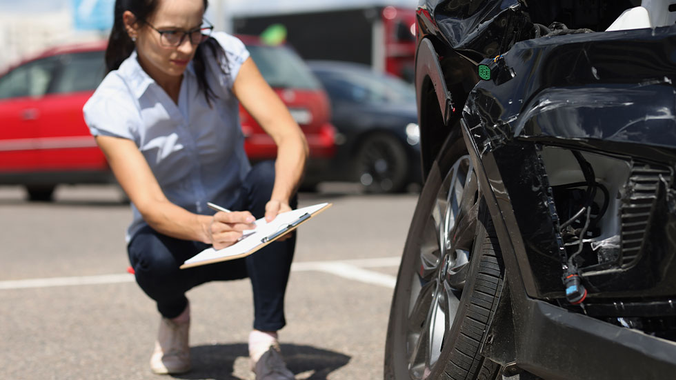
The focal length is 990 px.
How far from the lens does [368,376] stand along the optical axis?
3375 mm

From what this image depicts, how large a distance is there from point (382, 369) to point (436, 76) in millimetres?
1431

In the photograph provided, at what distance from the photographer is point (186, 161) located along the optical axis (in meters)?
3.43

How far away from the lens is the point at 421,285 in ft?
8.79

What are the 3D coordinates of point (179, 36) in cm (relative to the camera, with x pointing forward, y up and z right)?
(319, 49, -51)

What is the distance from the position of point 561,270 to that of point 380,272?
397 cm

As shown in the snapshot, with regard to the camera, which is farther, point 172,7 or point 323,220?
point 323,220

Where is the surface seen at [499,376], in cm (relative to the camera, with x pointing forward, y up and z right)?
(212, -40, 35)

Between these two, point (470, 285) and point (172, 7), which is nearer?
point (470, 285)

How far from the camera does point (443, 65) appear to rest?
2342 millimetres

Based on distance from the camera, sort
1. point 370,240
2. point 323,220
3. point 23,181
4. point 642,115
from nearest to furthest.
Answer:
point 642,115 → point 370,240 → point 323,220 → point 23,181

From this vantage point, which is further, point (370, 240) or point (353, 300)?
point (370, 240)

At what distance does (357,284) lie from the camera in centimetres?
532

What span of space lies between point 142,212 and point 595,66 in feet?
5.64

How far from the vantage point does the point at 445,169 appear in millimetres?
2564

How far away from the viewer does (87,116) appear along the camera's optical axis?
3.25 metres

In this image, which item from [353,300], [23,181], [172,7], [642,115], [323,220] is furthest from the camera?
[23,181]

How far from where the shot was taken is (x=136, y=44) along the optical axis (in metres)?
3.35

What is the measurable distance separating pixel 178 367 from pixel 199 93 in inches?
38.0

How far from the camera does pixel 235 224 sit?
2.77m

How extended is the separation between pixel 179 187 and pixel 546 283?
1.91 metres

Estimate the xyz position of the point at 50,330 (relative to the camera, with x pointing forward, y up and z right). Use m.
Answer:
(4.25, -0.61, -1.24)

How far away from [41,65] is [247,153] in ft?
8.05
